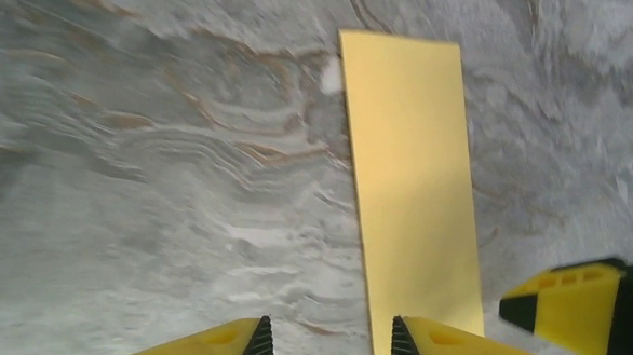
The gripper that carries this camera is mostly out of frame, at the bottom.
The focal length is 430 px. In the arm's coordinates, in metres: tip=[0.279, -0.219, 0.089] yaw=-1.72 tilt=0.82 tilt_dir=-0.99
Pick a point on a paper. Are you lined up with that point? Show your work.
Paper: at (403, 82)
Going straight down, the gripper lands at: (200, 288)
Error right in the picture ≈ 0.106 m
Error up in the picture ≈ 0.095 m
Picture right, in the arm's axes = (cos(yaw), sin(yaw)) = (cos(-1.72), sin(-1.72)) = (-0.149, -0.989)
Picture up, in the arm's axes = (-sin(yaw), cos(yaw)) = (0.989, -0.149)
Move = error right × picture right + error up × picture up = 0.106 × (-0.149, -0.989) + 0.095 × (0.989, -0.149) = (0.078, -0.119) m
Target = tip + move = (0.279, -0.219) + (0.078, -0.119) = (0.357, -0.338) m
Distance to move = √(0.078² + (-0.119)²) = 0.142 m
Lined up (within 0.02 m)? 0.142 ≥ 0.02, so no
